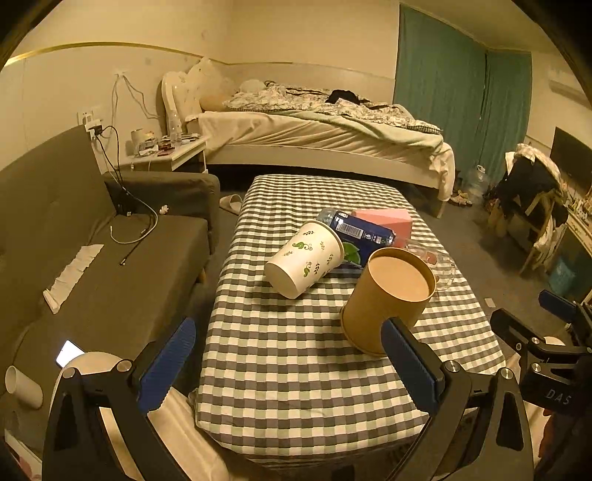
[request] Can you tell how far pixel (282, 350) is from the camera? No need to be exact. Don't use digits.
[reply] Nine inches
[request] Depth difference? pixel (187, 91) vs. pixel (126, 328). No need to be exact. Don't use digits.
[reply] Thirty-one inches
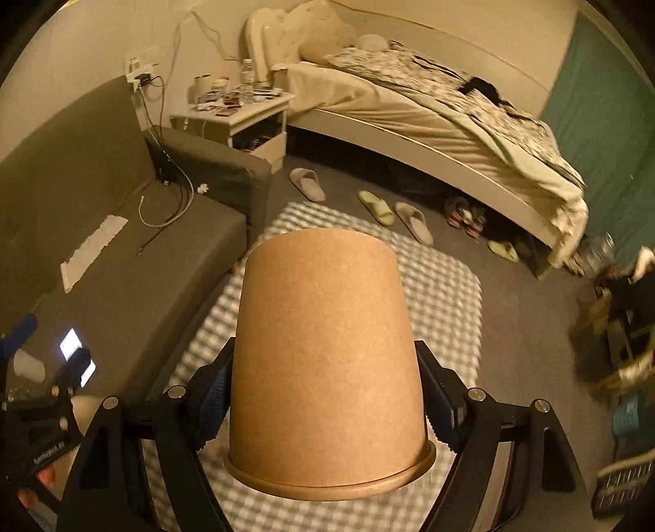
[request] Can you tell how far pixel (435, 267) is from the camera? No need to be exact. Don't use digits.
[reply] Seventeen inches
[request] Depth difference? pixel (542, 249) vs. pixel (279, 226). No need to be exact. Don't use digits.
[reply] Thirty-one inches
